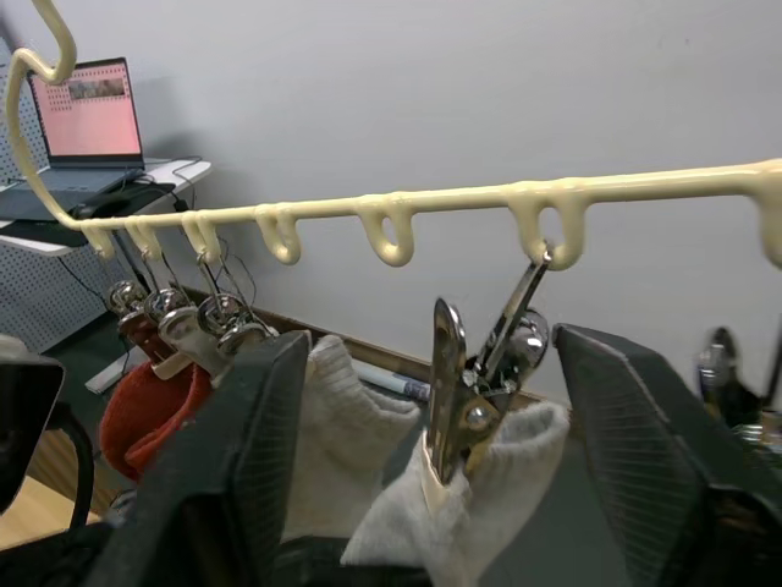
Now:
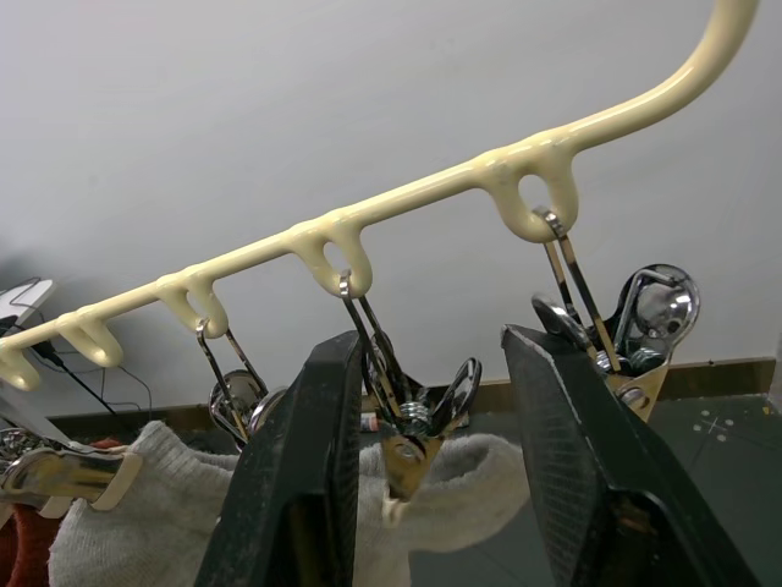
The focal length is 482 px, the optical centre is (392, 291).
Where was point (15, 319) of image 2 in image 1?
[173, 187]
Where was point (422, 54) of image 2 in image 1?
[635, 48]
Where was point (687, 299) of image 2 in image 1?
moved
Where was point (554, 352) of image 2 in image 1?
on the gripper
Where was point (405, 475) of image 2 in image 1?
moved
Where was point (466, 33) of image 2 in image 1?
[694, 38]
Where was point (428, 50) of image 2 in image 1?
[643, 46]
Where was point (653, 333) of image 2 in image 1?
on the gripper
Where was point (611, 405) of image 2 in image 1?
on the gripper
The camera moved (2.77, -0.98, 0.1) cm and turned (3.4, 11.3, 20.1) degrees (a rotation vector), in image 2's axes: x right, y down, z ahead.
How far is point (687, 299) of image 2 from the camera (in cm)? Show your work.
Same point in image 1: it moved, so can't triangulate
Estimated depth ≈ 11.3 cm
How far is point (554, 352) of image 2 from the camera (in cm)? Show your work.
Same point in image 1: it moves with the camera, so can't triangulate
Estimated depth ≈ 8.2 cm
